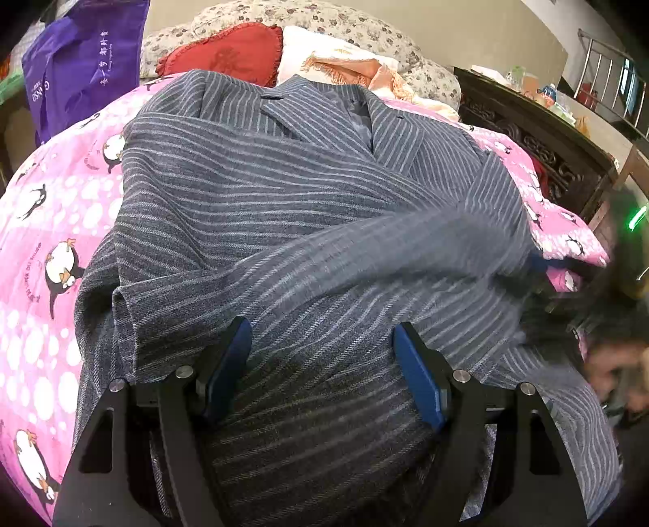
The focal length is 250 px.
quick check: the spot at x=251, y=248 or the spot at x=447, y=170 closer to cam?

The spot at x=251, y=248 is closest.

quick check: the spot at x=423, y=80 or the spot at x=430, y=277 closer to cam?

The spot at x=430, y=277 is closest.

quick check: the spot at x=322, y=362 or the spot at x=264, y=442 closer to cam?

The spot at x=264, y=442 is closest.

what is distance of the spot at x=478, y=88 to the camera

Approximately 0.810 metres.

